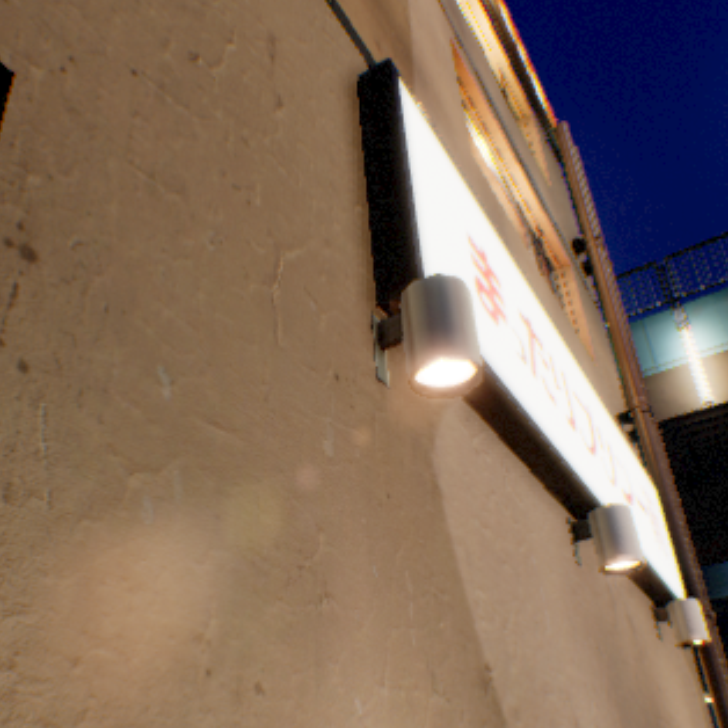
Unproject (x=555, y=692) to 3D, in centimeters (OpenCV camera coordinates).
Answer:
(98, 169, 366)

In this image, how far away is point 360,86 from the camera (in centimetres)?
404

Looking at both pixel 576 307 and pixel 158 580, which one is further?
pixel 576 307

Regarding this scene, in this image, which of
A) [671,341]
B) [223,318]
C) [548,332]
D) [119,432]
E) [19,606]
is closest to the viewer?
[19,606]

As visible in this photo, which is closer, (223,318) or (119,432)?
(119,432)

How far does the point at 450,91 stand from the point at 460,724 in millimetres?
5364

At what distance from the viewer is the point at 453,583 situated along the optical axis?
117 inches

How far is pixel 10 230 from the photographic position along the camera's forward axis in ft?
5.14

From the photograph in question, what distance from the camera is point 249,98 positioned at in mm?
2876

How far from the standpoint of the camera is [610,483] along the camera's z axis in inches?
230

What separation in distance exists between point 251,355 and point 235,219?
1.62 feet

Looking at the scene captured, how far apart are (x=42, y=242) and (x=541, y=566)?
3406mm

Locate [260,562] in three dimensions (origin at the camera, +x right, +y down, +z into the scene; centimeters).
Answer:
(-27, 53, 190)

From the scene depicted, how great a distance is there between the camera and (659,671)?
6387 mm

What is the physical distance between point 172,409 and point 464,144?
200 inches

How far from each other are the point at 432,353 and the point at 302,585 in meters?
1.10

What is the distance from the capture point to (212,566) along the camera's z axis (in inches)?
67.7

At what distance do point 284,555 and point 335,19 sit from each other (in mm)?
3240

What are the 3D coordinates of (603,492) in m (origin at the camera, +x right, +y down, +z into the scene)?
(1.75, 0.96, 5.43)

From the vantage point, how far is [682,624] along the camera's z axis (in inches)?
264

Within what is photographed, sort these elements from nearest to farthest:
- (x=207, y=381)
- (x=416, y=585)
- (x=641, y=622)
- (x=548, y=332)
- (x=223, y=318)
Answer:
(x=207, y=381), (x=223, y=318), (x=416, y=585), (x=548, y=332), (x=641, y=622)

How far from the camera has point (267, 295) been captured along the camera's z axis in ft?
8.06

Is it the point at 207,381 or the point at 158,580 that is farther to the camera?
the point at 207,381
